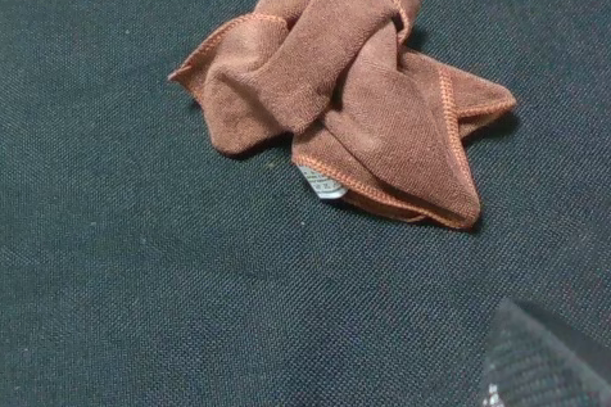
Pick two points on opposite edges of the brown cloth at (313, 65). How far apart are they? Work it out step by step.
True size ≈ 14.3 cm
Edges: (219, 28), (473, 130)
Size in the image = sqrt((473 - 219)^2 + (130 - 28)^2) = 274 px
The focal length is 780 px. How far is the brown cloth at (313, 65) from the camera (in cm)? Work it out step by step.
Distance from the camera = focal length * true size / size in the image = 780 * 14.3 / 274 = 40.7 cm
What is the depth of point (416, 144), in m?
0.37
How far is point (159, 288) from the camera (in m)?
0.38
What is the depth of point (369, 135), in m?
0.38
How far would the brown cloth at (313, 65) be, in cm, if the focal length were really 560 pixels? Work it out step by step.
Distance from the camera = focal length * true size / size in the image = 560 * 14.3 / 274 = 29.2 cm
